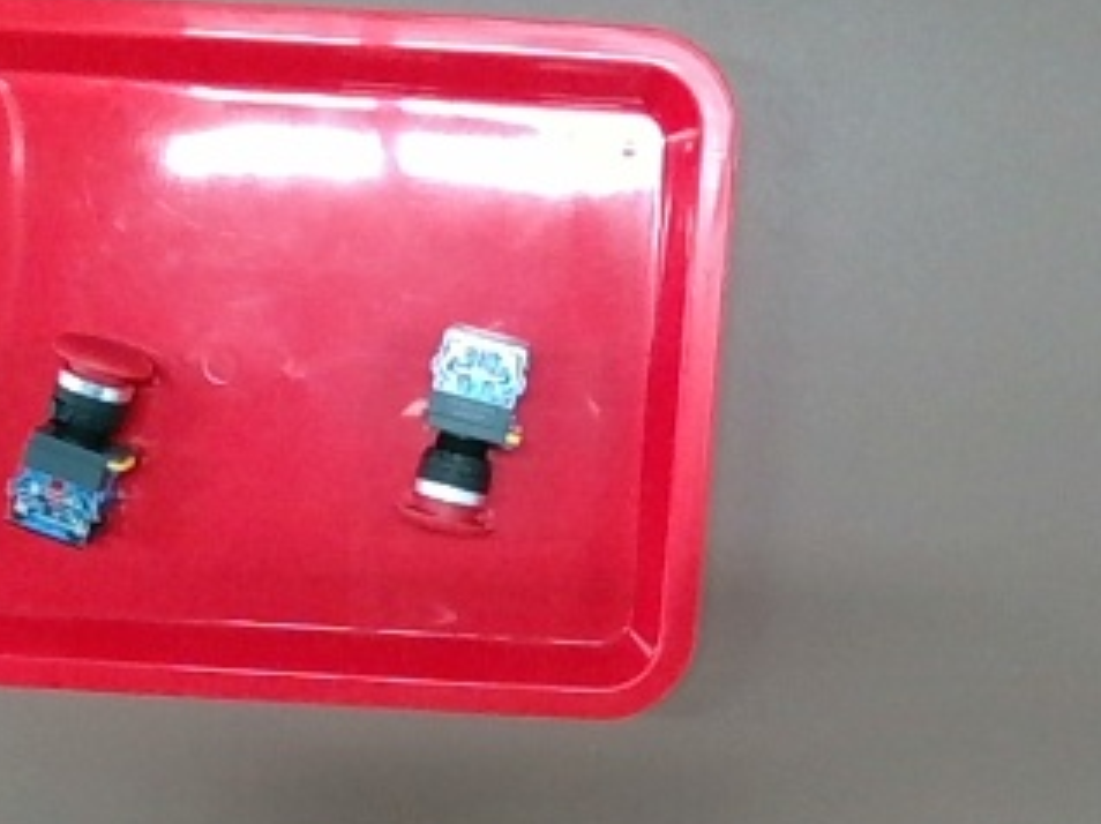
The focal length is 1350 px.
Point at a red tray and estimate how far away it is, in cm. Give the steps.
Pixel: (271, 195)
Endpoints: (255, 695), (295, 7)
Apparent span = √((295 − 255)² + (695 − 7)²) = 689 px
True span ≈ 25.8 cm
Distance from the camera = focal length × true span / apparent span = 1350 × 25.8 / 689 = 50.6 cm
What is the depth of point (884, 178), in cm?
52.6
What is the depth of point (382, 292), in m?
0.533
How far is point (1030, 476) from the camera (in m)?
0.550
